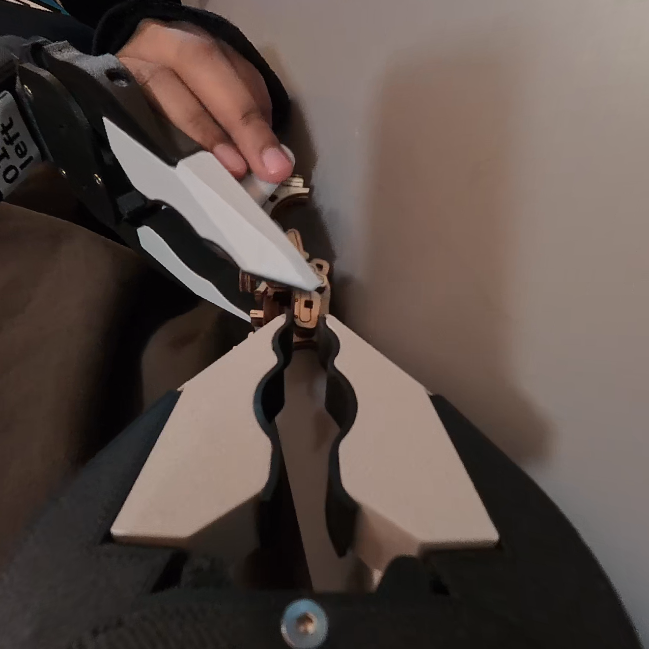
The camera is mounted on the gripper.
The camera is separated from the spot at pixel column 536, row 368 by 10.4 cm.
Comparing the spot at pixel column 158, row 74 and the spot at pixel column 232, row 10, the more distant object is the spot at pixel column 232, row 10.
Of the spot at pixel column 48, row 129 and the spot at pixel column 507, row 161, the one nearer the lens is the spot at pixel column 507, row 161.
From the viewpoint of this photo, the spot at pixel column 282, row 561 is 18.2 cm away.
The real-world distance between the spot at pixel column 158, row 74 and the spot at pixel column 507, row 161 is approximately 13.5 cm.
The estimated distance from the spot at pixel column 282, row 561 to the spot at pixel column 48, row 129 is 22.9 cm.
